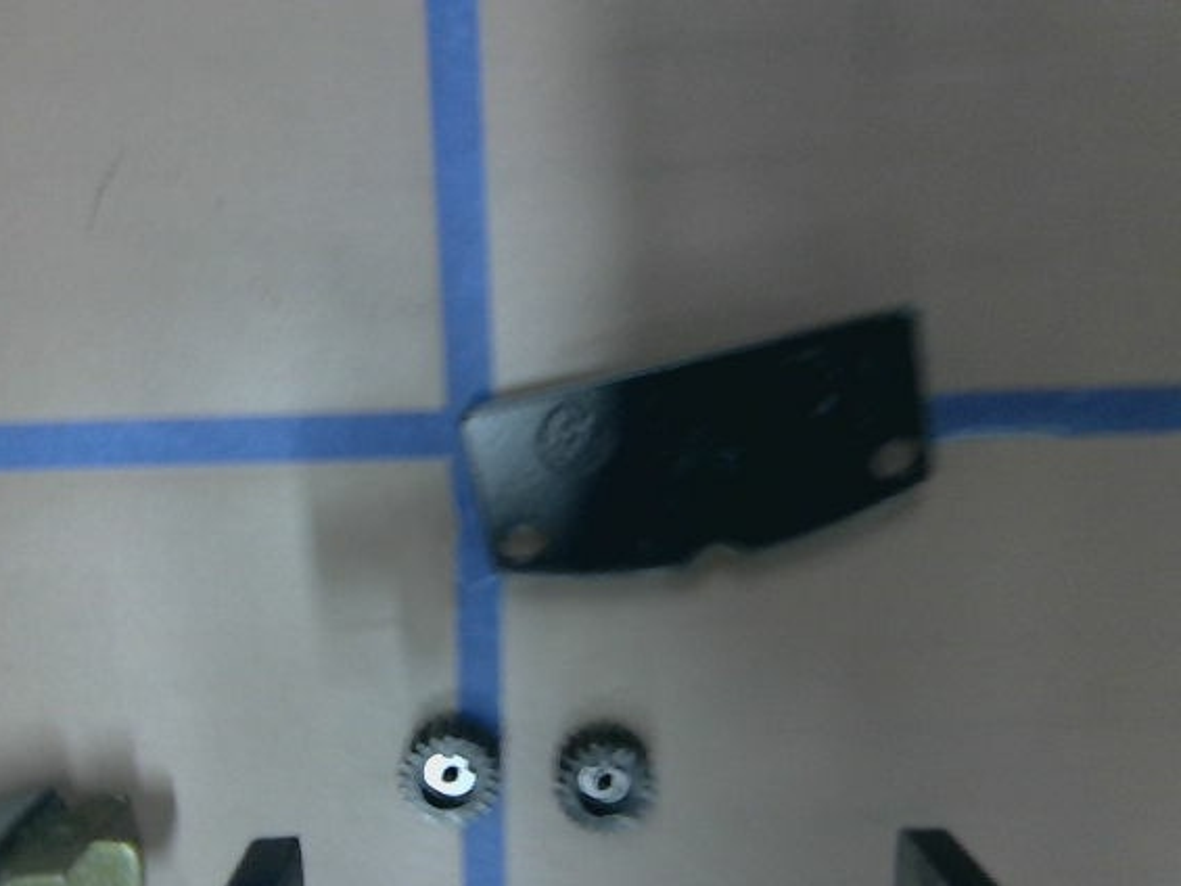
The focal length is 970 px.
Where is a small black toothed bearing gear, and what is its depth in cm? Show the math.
Location: (607, 788)
Endpoints: (605, 724), (605, 830)
Size in pixels = 830 - 724 = 106 px
Real size: about 2.3 cm
Depth = focal length * real size / size in pixels = 970 * 2.3 / 106 = 21.0 cm
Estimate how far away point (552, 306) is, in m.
0.193
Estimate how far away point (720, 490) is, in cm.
19.1
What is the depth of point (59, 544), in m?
0.206
